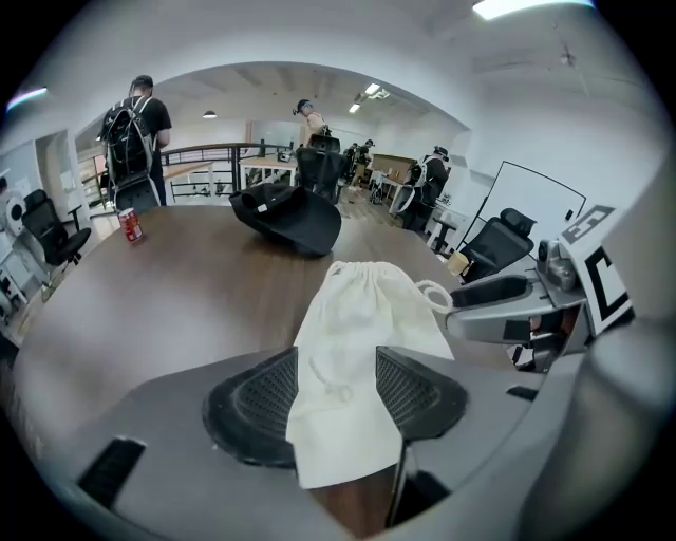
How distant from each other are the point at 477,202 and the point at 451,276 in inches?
102.89

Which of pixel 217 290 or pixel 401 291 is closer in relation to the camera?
pixel 401 291

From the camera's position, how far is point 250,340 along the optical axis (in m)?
0.190

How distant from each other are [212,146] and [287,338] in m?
2.854

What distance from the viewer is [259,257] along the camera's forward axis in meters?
0.322

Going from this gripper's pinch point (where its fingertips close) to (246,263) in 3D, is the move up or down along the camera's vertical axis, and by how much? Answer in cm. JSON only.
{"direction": "up", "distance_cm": 6.5}

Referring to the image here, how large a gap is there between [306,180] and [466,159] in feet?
8.463

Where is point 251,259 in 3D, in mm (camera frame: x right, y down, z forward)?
(-183, -21, 312)

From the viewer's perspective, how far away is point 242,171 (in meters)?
1.731

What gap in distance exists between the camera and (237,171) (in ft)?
6.057

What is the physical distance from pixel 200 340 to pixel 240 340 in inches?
2.35

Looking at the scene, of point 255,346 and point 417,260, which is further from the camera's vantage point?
point 417,260

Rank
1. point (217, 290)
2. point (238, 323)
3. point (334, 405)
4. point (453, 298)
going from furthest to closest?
point (217, 290) → point (238, 323) → point (453, 298) → point (334, 405)

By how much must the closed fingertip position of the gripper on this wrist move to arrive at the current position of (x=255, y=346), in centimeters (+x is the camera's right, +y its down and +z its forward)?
(-11.9, 4.9, 7.6)

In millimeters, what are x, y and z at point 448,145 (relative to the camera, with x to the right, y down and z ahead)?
(2181, -2470, 2302)

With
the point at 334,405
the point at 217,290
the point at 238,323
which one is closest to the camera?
the point at 334,405

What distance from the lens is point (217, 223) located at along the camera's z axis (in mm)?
392

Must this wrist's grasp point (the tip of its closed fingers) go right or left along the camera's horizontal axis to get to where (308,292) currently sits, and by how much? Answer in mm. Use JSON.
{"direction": "left", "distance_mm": 61}

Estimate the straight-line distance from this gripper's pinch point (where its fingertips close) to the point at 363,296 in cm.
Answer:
9.9

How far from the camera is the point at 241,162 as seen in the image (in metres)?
1.715

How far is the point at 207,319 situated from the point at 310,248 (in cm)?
23.1

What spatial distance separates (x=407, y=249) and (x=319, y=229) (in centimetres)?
29.8

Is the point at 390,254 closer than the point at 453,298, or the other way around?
the point at 453,298

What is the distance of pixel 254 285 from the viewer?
26.2cm

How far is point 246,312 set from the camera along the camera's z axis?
221 millimetres

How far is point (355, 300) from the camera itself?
7.89 inches

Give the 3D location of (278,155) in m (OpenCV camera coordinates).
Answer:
(-0.896, -1.691, 1.989)
